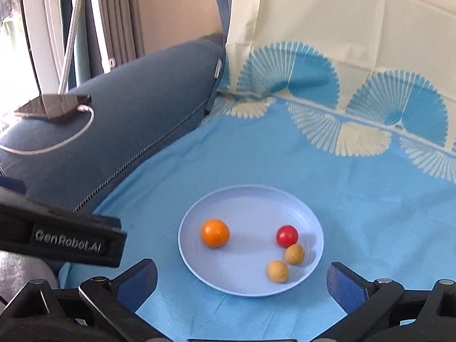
If only a small saucer is free to put one down on, which would fit on it more easily, the plate at pixel (252, 210) or the small orange at pixel (215, 231)?
[A] the small orange
[B] the plate
Answer: [A]
If the plate at pixel (252, 210) and the small orange at pixel (215, 231) were moved into a crowded drawer, which would need the smaller clear patch, the small orange at pixel (215, 231) or the plate at pixel (252, 210)?
[A] the plate
[B] the small orange
Answer: [B]
